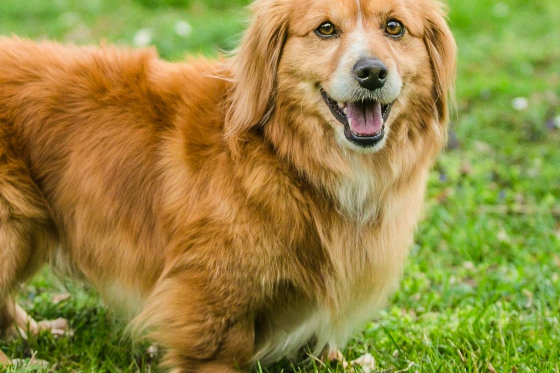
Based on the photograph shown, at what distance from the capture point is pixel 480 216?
180 inches

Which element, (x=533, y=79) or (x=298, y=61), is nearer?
(x=298, y=61)

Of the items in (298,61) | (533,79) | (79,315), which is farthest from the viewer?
(533,79)

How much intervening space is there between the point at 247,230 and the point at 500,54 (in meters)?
3.52

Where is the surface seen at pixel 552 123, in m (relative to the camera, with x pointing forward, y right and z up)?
(5.33, 1.46, 0.34)

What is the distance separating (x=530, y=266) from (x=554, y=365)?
91 centimetres

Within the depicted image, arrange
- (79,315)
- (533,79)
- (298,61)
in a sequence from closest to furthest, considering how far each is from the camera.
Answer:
(298,61), (79,315), (533,79)

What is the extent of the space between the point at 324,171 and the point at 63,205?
1.00m

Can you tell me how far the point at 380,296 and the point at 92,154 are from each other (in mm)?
1148

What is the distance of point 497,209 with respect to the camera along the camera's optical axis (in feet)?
15.2

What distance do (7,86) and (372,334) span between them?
1.69 meters

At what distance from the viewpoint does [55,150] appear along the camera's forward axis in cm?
340

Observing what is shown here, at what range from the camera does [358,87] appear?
9.93 feet

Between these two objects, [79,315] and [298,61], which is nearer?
[298,61]

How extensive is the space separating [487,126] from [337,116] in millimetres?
2415

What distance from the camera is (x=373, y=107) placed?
123 inches

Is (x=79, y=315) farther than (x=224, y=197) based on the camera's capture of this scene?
Yes

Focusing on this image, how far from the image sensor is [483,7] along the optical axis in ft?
22.9

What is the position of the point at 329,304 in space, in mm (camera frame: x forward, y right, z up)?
(3273, 170, -408)

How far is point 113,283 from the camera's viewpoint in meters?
3.49

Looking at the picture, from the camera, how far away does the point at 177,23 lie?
621 cm

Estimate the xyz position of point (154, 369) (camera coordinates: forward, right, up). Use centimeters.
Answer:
(348, -47, -69)

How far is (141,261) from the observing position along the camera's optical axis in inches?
133
